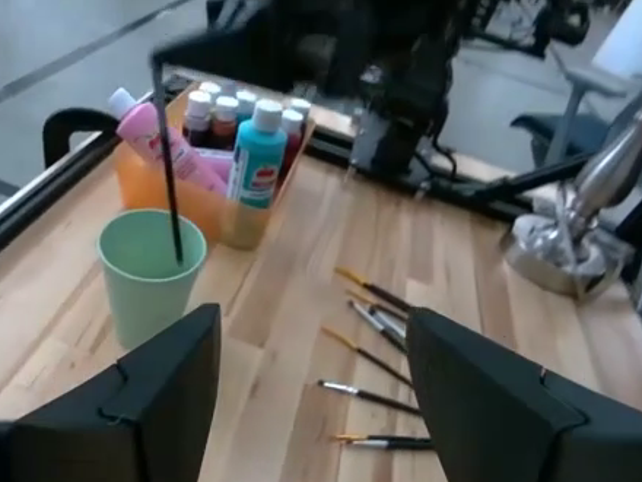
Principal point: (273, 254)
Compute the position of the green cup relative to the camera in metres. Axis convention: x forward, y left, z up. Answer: (0.353, 0.096, -0.034)
